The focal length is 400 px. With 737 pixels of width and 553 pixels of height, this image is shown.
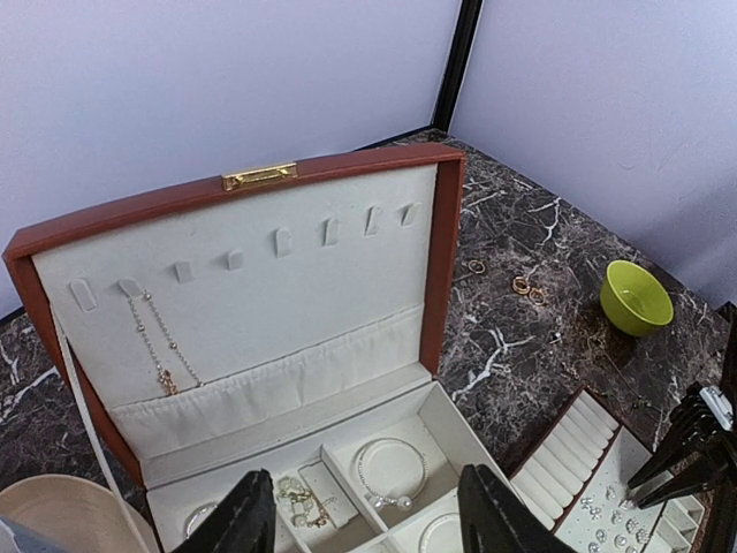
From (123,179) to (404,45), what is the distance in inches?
19.94

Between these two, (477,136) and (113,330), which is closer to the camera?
(113,330)

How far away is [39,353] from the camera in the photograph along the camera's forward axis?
306 millimetres

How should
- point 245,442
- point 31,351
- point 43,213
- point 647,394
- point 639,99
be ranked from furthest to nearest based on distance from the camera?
point 639,99 → point 647,394 → point 43,213 → point 31,351 → point 245,442

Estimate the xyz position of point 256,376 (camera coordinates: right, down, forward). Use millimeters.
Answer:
(-61, 58, 227)

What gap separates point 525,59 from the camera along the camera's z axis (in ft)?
2.096

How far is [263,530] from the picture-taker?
8.2 cm

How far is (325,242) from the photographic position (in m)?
0.207

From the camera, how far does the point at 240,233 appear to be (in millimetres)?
181

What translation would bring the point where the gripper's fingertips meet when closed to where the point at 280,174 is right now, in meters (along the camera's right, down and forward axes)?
(-0.036, -0.098, 0.069)

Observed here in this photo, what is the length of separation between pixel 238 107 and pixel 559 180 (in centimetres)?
61.1

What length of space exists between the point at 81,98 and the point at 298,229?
304 millimetres

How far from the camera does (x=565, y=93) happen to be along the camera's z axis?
0.617 meters

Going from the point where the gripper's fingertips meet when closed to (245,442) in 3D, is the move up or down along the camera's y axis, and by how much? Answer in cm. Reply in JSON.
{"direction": "down", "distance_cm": 5.4}

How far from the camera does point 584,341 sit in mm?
417

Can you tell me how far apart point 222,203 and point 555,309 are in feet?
1.375

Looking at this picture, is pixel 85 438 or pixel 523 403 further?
pixel 523 403

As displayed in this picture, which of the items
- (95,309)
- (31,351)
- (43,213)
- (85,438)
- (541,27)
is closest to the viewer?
(95,309)

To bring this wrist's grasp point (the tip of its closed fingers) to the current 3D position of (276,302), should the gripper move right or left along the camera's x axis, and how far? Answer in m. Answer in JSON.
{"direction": "left", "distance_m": 0.047}

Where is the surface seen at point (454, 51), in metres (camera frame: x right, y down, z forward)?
(0.197, -0.468, 0.709)

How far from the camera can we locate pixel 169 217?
15.9 cm

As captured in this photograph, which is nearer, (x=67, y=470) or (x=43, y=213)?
(x=67, y=470)

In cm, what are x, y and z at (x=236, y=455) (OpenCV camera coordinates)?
(-8.0, 11.5, 23.2)

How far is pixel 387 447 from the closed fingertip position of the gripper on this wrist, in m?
0.227

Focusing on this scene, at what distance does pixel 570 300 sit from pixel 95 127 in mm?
595

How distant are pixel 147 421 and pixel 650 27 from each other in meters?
0.826

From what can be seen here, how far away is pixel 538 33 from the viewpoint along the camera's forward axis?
59.3 cm
